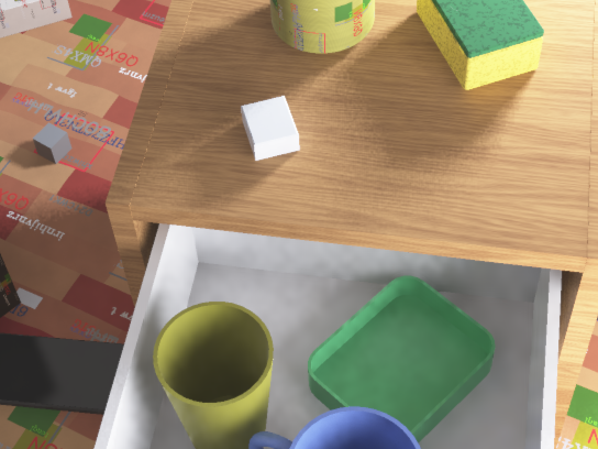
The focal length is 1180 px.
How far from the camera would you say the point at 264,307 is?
94.4cm

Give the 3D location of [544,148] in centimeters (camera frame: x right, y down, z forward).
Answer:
(17.2, -5.3, 83.0)

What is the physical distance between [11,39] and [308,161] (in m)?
0.678

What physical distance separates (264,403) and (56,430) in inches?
13.49

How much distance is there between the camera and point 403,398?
0.889 meters

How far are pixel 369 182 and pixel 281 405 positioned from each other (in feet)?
0.630

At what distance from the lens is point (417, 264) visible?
36.32 inches

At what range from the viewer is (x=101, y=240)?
47.61 inches

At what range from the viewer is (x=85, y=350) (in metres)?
1.124

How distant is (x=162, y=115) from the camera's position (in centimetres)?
86.2

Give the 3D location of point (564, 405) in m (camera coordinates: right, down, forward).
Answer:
(0.209, 0.142, 0.936)

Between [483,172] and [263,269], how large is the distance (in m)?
0.225

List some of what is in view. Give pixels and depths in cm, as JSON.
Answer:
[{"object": "block", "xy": [269, 128], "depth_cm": 82.7}, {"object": "tray", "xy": [403, 357], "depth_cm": 91.0}, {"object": "cube", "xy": [52, 143], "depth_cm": 125.4}, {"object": "phone", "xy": [44, 372], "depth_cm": 111.1}]

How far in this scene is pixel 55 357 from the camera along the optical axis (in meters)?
1.121

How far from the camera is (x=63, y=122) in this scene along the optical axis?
1306 millimetres
